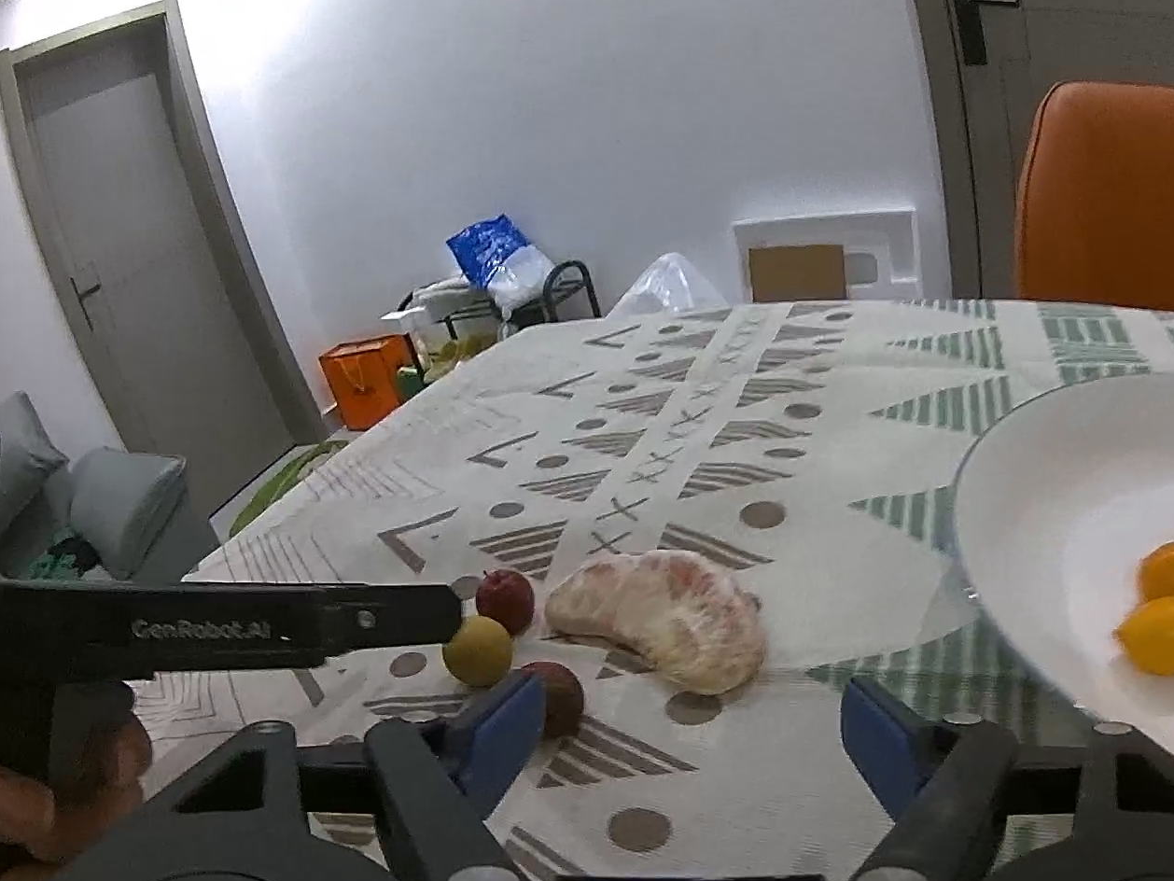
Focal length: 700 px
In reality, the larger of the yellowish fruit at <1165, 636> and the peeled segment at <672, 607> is the peeled segment.
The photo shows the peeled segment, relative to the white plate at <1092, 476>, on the left.
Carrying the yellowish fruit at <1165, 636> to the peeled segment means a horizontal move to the left in the frame.
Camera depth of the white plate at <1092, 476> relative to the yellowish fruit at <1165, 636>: farther.
